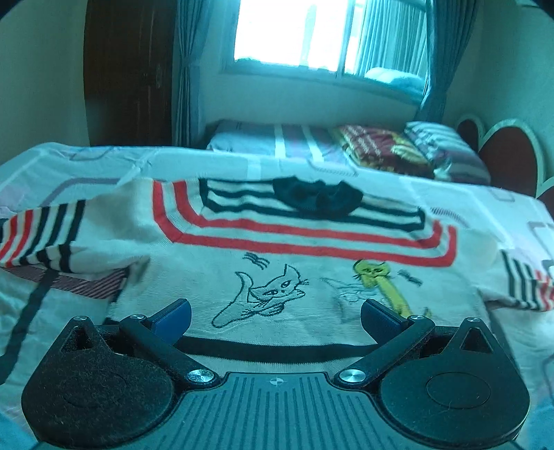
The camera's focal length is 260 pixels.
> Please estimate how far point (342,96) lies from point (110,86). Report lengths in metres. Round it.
1.8 meters.
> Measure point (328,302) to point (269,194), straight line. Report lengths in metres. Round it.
0.2 meters.
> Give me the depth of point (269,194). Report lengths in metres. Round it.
0.4 meters.
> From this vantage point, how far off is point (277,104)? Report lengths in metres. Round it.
1.7 meters.
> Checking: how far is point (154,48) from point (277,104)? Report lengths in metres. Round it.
1.1 meters.
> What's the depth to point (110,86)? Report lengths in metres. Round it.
1.4 meters.
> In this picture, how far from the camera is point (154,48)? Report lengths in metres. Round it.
1.3 meters.
